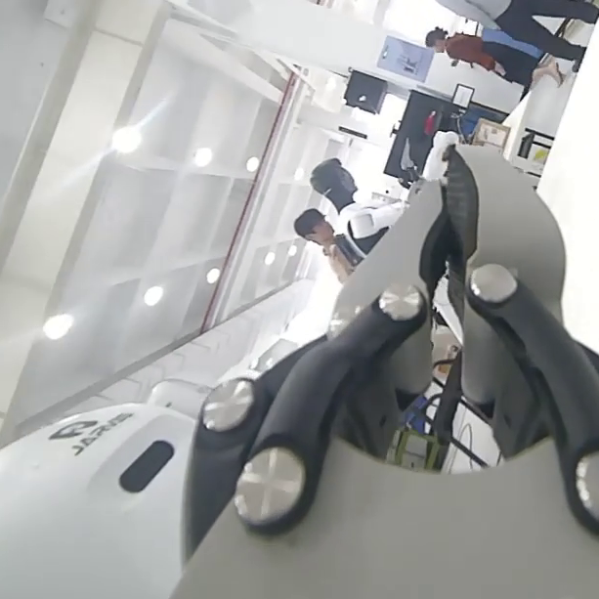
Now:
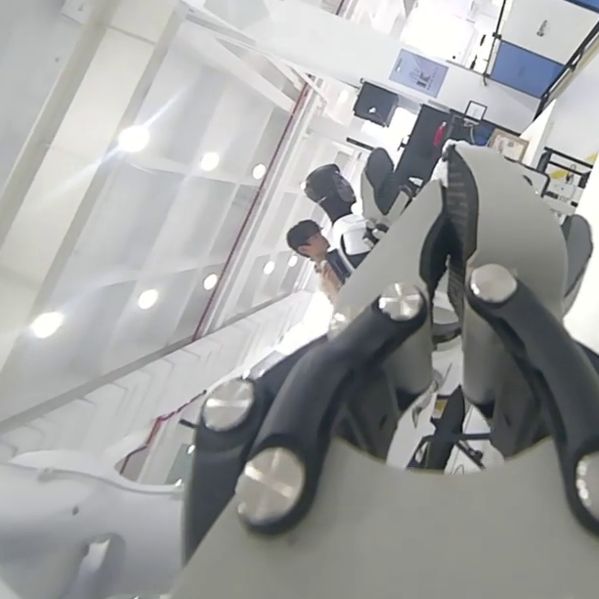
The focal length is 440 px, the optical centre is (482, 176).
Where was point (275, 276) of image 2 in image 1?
[275, 266]
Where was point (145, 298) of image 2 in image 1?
[150, 295]
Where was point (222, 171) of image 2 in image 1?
[216, 166]
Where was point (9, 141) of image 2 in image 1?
[8, 144]
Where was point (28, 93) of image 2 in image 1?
[22, 97]
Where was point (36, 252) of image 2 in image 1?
[47, 250]
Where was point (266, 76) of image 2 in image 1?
[252, 68]
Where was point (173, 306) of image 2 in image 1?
[178, 301]
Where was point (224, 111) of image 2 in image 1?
[212, 103]
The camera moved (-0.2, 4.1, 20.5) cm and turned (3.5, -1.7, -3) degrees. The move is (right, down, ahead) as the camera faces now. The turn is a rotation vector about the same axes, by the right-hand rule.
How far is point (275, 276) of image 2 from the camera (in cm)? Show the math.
In image 1: (275, 266)
Lens distortion: small
With the camera's turn undone = (275, 266) rotated by (-3.5, 1.7, 3) degrees = (283, 282)
Shift in x = 283 - 275 = 8 px, too small to triangulate
Depth ~ 569.7 cm
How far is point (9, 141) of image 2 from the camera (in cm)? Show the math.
In image 1: (8, 144)
Lens distortion: small
With the camera's turn undone = (8, 144) rotated by (-3.5, 1.7, 3) degrees = (39, 148)
Shift in x = 39 - 9 = 30 px
Pixels from centre = 39 - 482 = -443 px
Depth = (focal length * move right - pixels from centre * move ahead) / shift = (440 * (-0.2) - (-443) * 20.5) / 30 = (-88 - (-9081.5)) / 30 = 8993.5 / 30 = 299.8 cm
